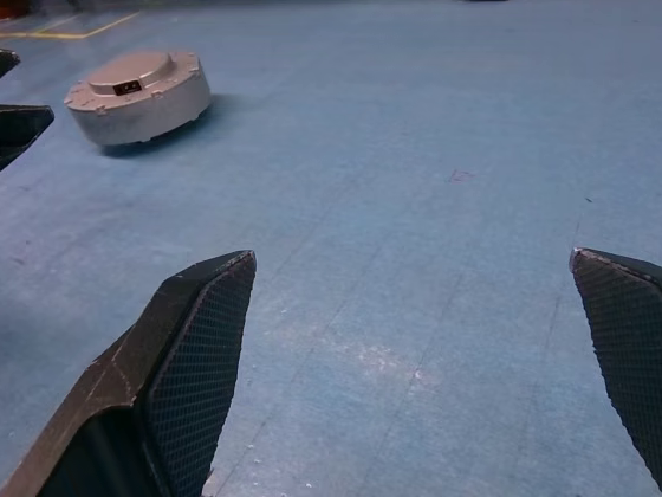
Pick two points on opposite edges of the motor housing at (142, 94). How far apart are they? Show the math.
Actual size: about 9.7 cm
Opposite edges: (77, 123), (202, 69)
Size in the image = sqrt((202 - 77)^2 + (123 - 69)^2) = 136 px
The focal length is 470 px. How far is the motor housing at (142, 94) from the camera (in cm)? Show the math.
Depth = focal length * actual size / size in the image = 470 * 9.7 / 136 = 33.5 cm
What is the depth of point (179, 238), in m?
0.27
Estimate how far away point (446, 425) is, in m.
0.15
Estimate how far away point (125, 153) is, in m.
0.36
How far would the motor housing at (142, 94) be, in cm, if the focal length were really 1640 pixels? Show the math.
Depth = focal length * actual size / size in the image = 1640 * 9.7 / 136 = 117.0 cm
